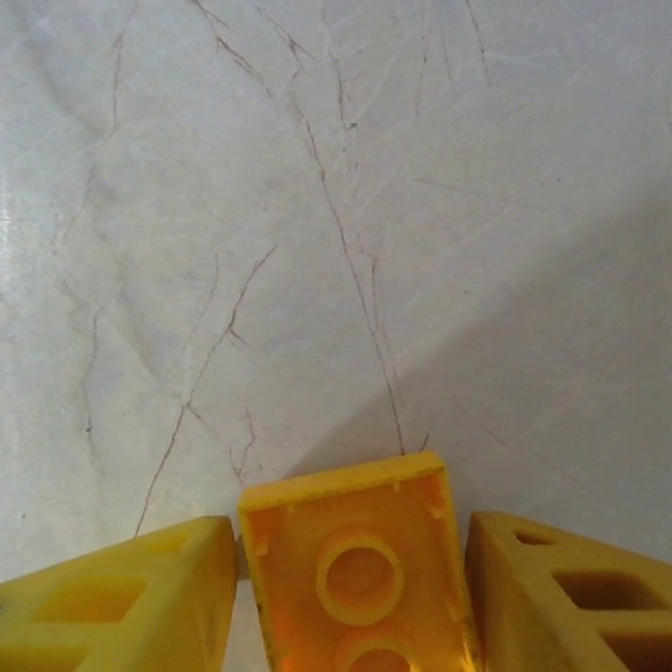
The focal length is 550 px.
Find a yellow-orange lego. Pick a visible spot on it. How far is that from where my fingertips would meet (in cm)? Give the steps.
Where the fingertips would meet: at (350, 545), depth ~ 9.3 cm
Yellow-orange lego: at (353, 552), depth ~ 8.3 cm
Forward = object depth - fingertip depth = 8.3 - 9.3 = -1.0 cm
Right of the fingertips ~ 0.0 cm
Down from the fingertips ~ -0.3 cm
Straight-line distance = sqrt(forward**2 + right**2 + down**2) = sqrt((-1.0)**2 + 0.0**2 + (-0.3)**2) = 1.0 cm
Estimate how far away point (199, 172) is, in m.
0.092
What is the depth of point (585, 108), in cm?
9.7
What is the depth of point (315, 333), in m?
0.094
